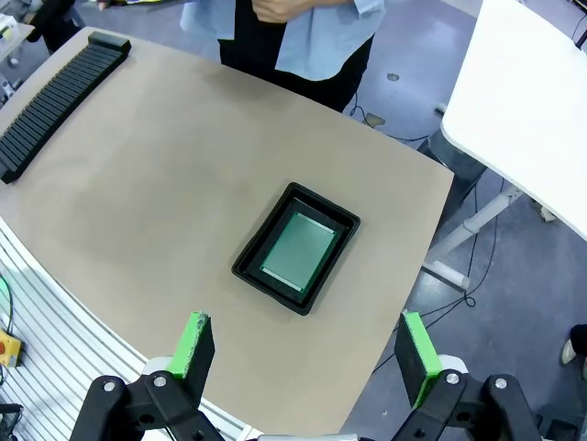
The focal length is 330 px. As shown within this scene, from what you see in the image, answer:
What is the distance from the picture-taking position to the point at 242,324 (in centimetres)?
50.7

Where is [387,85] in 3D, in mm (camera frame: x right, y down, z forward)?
(596, -900, 1933)

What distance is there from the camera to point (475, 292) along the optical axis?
142.2cm

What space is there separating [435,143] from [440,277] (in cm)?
62.1

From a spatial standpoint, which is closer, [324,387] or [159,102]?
[324,387]

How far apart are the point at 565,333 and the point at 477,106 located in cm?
153.6

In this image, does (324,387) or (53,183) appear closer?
(324,387)

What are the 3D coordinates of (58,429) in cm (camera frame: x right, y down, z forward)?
(-55.9, 47.9, 52.4)

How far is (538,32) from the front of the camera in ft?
3.063

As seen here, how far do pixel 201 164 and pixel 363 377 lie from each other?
47.8 cm

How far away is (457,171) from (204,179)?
1.029 metres

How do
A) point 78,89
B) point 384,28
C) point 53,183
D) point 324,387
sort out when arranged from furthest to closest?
point 384,28 → point 78,89 → point 53,183 → point 324,387

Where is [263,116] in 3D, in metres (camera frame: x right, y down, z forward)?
(-0.064, -0.228, 0.657)

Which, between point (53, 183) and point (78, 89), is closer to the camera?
point (53, 183)

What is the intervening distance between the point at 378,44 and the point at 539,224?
1.635 meters

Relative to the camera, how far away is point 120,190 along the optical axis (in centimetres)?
58.5

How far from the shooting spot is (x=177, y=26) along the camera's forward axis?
1.994 metres

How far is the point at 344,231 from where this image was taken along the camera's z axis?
559 mm

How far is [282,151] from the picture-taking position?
24.67 inches

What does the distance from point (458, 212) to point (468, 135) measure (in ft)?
3.342

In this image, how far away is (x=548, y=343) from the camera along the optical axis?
132.5 cm

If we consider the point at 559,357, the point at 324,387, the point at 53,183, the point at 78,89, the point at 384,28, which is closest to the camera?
the point at 324,387

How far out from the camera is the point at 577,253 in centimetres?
152.6
